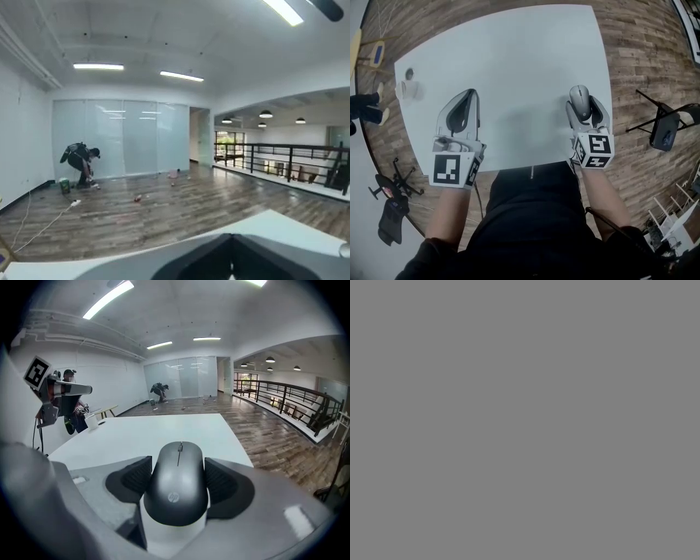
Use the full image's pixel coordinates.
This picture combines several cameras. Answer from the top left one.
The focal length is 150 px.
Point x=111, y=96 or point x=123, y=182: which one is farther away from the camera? point x=111, y=96
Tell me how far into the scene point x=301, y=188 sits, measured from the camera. I'd estimate 2.0 m.
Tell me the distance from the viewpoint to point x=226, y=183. Close to 3.1 m.
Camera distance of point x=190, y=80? Looks like 5.0 m.
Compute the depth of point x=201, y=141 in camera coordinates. It's 5.7 m away.
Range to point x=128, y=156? 4.4 m or so.
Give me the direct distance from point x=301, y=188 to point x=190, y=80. 4.6 m or so.
